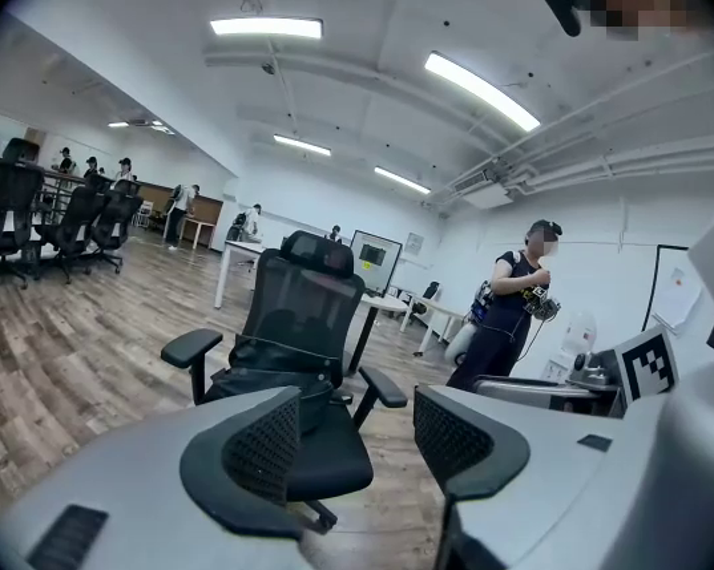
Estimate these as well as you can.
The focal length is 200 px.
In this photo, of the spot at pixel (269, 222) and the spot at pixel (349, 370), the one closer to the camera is the spot at pixel (349, 370).
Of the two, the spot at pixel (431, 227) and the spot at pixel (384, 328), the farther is the spot at pixel (431, 227).
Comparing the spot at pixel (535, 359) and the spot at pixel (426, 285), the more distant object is the spot at pixel (426, 285).
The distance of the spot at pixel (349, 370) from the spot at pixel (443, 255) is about 13.3 ft.
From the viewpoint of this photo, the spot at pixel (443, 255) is 15.8 ft away.
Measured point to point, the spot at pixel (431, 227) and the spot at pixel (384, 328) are 10.5 ft apart.
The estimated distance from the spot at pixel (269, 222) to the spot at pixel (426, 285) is 14.4 ft.
